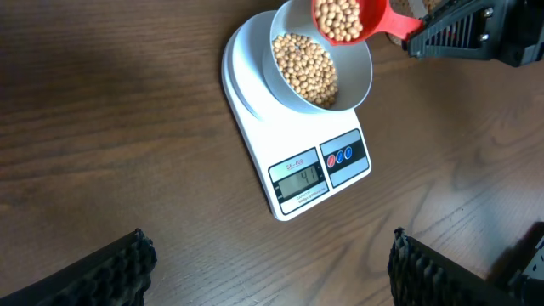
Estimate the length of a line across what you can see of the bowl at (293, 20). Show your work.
Real span ~ 11.9 cm
Edge pixels: (270, 31), (360, 102)
Apparent span = sqrt((360 - 270)**2 + (102 - 31)**2) = 115 px
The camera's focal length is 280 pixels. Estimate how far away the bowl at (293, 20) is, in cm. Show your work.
Depth = focal length * real span / apparent span = 280 * 11.9 / 115 = 29.0 cm
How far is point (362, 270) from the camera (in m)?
0.347
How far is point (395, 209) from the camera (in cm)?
39.1
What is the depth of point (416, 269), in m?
0.087
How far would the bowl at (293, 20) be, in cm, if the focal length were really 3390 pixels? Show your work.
Depth = focal length * real span / apparent span = 3390 * 11.9 / 115 = 350.8 cm
